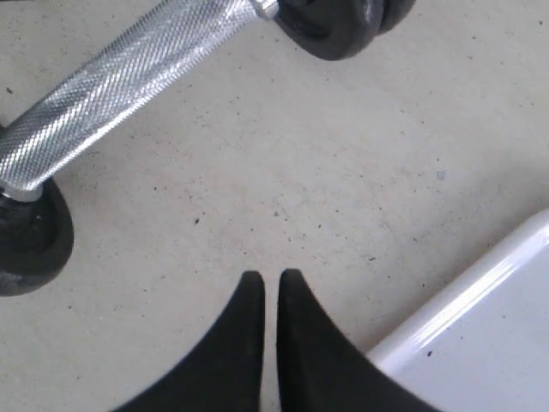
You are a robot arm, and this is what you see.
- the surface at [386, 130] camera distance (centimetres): 21
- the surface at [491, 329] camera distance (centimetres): 21
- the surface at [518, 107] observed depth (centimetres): 20
